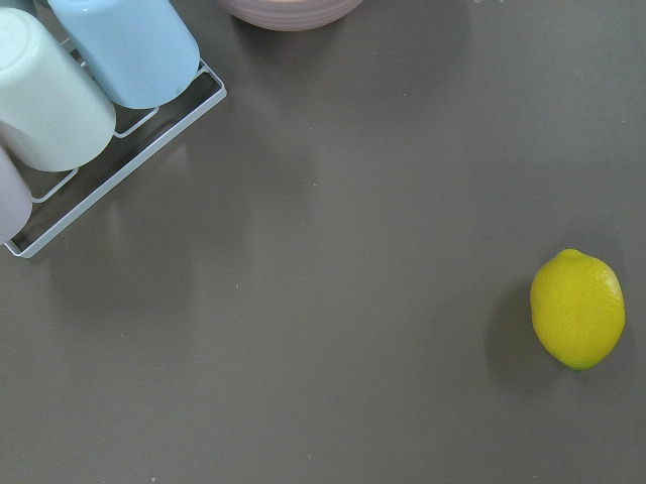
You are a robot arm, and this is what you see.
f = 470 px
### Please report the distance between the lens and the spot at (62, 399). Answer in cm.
around 38 cm

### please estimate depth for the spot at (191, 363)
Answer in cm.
around 39 cm

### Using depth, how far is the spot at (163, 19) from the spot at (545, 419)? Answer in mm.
around 413 mm

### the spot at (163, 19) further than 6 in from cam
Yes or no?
yes

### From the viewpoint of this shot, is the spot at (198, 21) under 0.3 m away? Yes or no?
no

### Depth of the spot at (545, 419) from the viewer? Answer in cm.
around 38 cm

